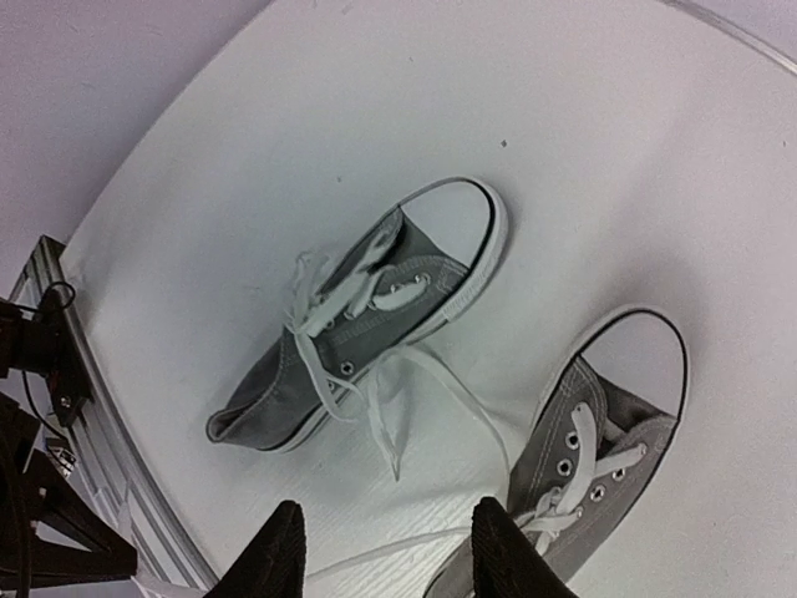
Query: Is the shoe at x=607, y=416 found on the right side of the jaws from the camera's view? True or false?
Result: True
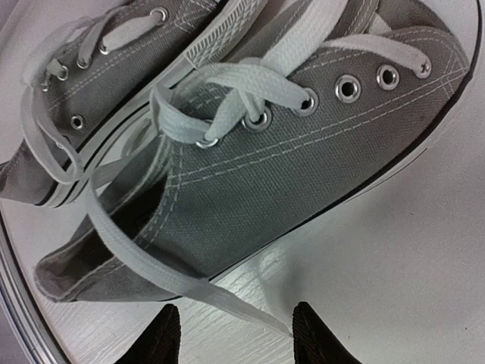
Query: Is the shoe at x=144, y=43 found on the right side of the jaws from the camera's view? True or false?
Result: False
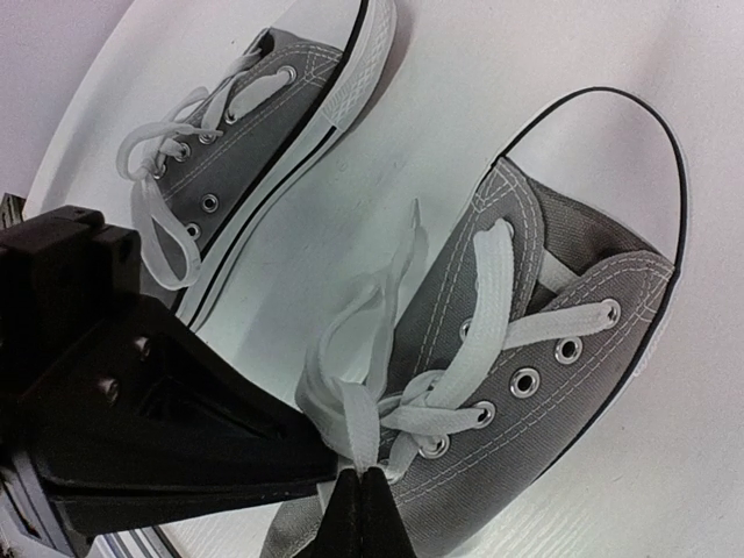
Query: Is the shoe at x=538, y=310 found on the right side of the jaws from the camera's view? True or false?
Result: True
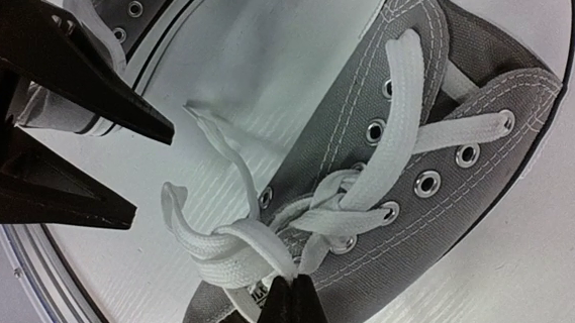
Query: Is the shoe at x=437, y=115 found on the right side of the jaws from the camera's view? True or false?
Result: True
